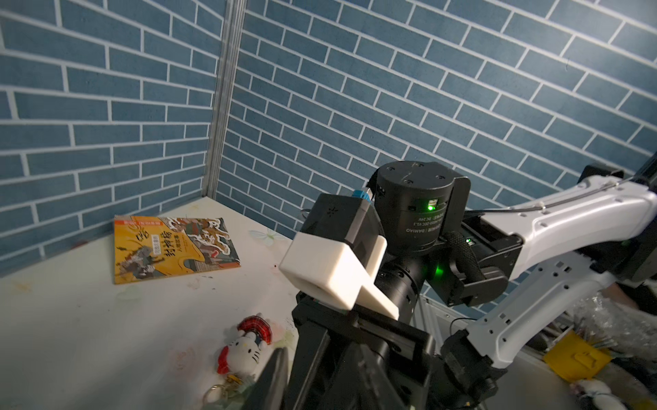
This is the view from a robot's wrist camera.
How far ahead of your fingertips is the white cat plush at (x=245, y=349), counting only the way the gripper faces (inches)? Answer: 7.0 in
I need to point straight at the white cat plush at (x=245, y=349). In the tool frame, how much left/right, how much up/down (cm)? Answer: 12.0 cm to the left; 24.9 cm down
